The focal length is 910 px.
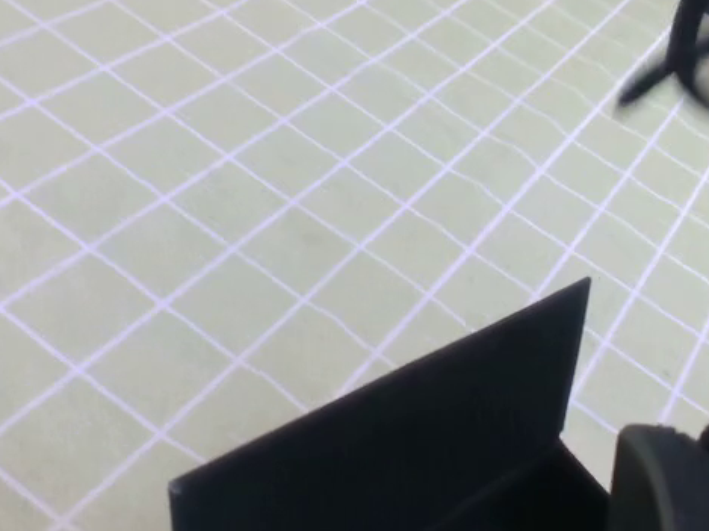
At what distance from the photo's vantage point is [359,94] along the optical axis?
20.11 inches

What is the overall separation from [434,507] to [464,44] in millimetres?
362

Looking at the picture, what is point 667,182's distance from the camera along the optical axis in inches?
21.60

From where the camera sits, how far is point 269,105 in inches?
18.87

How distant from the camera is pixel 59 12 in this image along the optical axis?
476 millimetres

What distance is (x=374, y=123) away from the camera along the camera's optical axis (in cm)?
49.7

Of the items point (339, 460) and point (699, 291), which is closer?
point (339, 460)

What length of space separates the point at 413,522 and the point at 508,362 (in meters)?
0.061

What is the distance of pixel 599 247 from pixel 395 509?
0.246 metres

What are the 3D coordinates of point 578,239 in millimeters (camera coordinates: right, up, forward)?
(117, 13, 482)

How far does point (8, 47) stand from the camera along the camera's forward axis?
1.460ft

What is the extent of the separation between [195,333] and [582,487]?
158mm

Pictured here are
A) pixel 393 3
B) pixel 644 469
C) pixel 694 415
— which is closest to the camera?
pixel 644 469

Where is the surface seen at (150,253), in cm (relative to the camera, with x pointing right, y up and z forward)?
(-8.6, 0.5, 38.3)

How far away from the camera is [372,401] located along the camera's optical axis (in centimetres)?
25.2

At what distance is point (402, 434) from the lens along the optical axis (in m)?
0.269

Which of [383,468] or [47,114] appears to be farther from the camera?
[47,114]

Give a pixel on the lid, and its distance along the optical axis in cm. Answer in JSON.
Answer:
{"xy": [392, 501], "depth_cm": 28.1}
